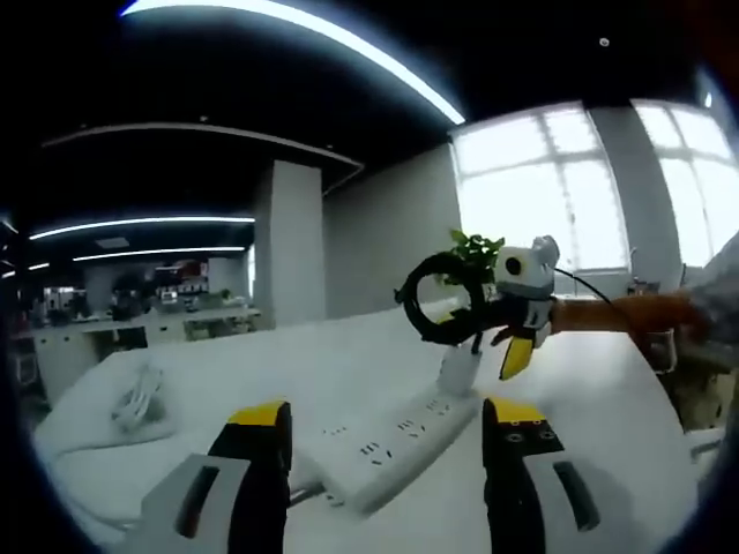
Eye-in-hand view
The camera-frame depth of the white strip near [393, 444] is 16 cm.
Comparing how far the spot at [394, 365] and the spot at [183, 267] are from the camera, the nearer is the spot at [394, 365].
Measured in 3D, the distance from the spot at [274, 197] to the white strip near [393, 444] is 328 cm.
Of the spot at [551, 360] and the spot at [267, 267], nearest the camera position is the spot at [551, 360].
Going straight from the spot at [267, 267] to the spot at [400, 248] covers 171 cm.
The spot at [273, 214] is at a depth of 283 cm.
